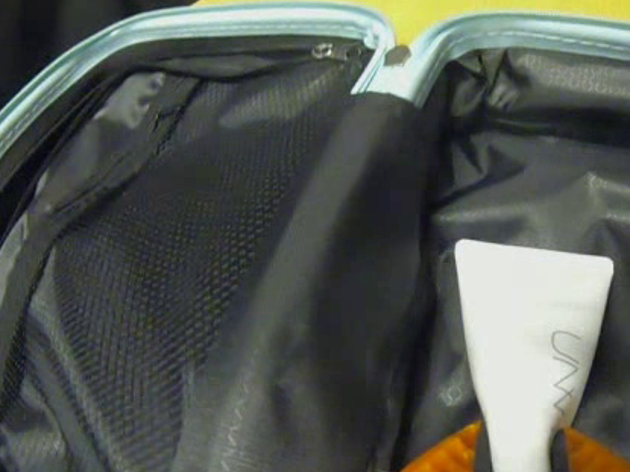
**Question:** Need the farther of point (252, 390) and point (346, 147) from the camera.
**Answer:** Point (346, 147).

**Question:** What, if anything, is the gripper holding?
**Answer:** The gripper is holding a flat white tube with dark lettering.

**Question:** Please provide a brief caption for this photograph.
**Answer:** White tube above an open suitcase

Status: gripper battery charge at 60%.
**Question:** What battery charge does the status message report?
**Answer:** 60%

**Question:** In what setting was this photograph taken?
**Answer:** Over an open, dark-lined suitcase

